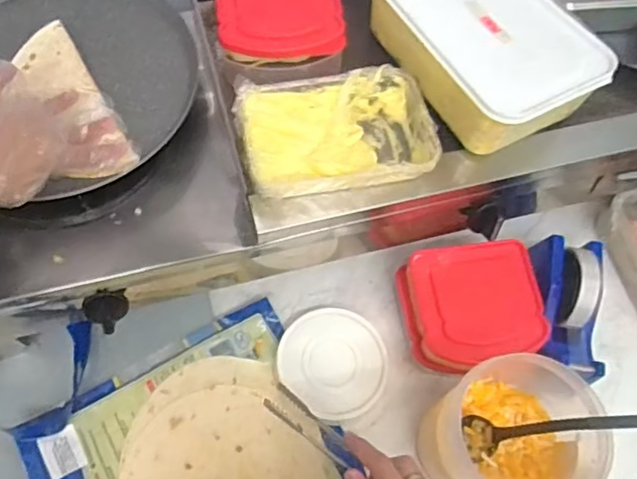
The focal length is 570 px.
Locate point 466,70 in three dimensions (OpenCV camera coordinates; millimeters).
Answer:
(129, -148, 505)

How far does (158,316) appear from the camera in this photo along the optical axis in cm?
62.9

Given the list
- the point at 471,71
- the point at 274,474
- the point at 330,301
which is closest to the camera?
the point at 471,71

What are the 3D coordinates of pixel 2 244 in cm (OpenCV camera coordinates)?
(-30.9, 0.4, 53.9)

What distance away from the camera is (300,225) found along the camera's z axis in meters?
0.528

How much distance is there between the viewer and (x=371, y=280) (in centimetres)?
67.3

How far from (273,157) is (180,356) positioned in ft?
0.819

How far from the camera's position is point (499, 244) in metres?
0.609

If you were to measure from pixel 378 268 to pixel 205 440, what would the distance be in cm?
27.5

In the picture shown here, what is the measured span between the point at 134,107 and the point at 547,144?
17.00 inches

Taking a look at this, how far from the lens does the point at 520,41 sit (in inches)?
20.37

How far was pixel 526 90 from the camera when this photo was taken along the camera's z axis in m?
0.492

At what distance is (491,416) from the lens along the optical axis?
55.1 cm

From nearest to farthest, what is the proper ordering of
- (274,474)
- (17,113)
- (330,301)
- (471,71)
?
(17,113)
(471,71)
(274,474)
(330,301)

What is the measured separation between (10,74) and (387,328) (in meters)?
0.445

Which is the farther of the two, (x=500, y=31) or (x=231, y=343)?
(x=231, y=343)

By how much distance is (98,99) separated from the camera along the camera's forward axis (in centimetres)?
51.2

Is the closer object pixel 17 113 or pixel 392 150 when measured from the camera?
pixel 17 113

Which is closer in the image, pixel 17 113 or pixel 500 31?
pixel 17 113

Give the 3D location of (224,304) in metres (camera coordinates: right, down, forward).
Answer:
(-0.107, 0.074, 0.640)

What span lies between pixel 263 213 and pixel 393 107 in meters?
0.168

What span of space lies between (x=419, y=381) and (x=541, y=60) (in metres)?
0.336

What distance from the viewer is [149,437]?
575 millimetres
